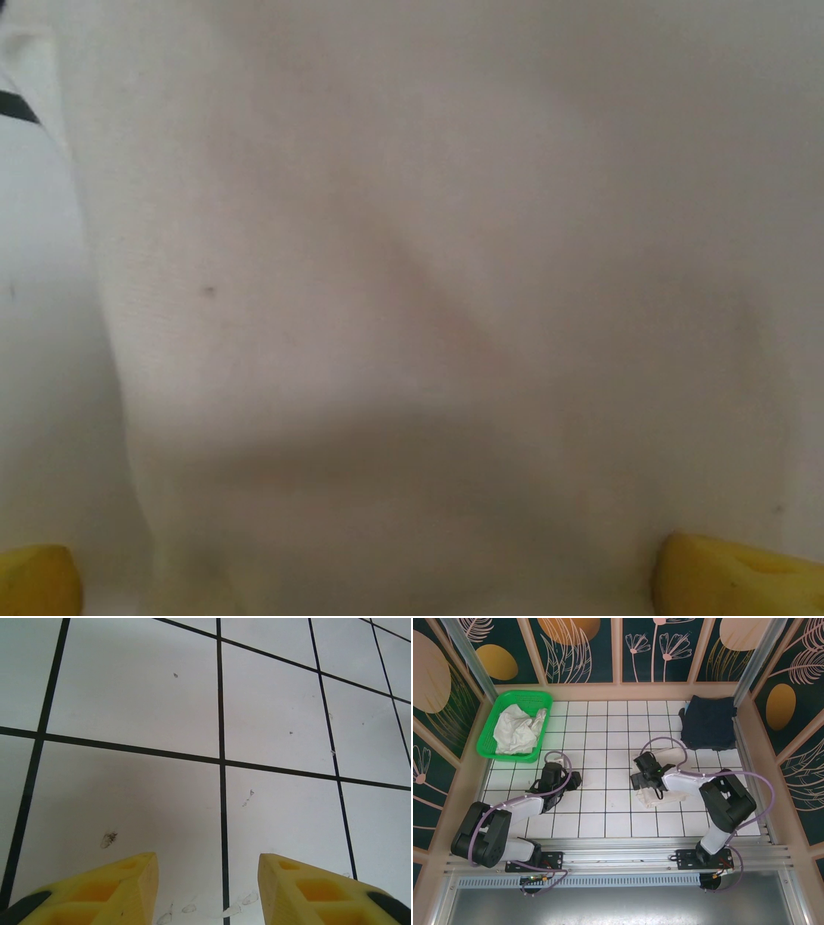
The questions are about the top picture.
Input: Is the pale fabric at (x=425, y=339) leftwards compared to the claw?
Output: nope
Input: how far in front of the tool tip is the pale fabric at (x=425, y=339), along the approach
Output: ~2.5 cm
